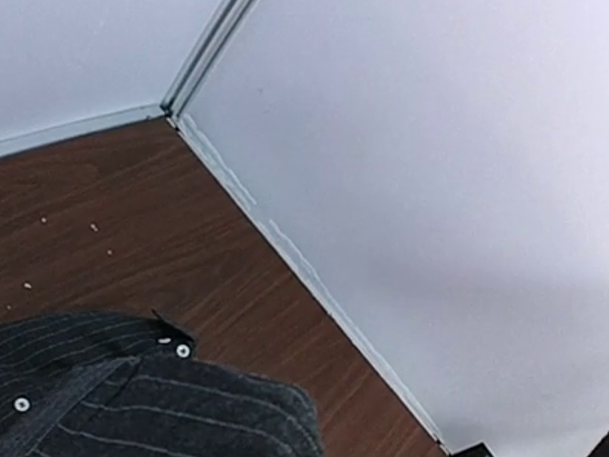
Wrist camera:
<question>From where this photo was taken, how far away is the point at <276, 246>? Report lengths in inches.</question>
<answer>28.8 inches</answer>
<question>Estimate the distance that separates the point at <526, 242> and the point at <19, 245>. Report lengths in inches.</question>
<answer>22.4 inches</answer>
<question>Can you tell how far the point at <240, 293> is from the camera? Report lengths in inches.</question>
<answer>24.5 inches</answer>
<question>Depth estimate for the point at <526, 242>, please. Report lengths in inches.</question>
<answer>22.9 inches</answer>
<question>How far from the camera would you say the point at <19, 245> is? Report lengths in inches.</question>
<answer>18.8 inches</answer>
